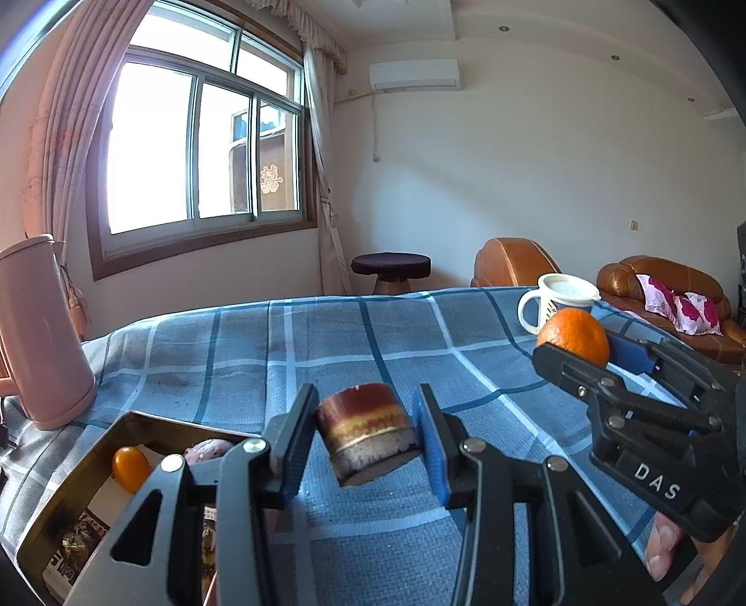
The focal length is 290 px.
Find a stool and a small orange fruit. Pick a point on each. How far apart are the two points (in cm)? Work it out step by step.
Stool: pixel (395, 268), depth ~ 196.9 cm
Small orange fruit: pixel (571, 329), depth ~ 11.8 cm
Offset across the image ~ 37.7 cm
Depth offset = 196.9 - 11.8 = 185.1 cm
Total distance = sqrt(offset across the image**2 + depth offset**2) = sqrt(37.7**2 + 185.1**2) = 188.9 cm
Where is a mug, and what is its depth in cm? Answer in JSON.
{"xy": [558, 291], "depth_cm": 33.3}
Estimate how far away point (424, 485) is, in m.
0.177
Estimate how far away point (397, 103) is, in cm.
195.9
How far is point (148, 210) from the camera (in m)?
0.945
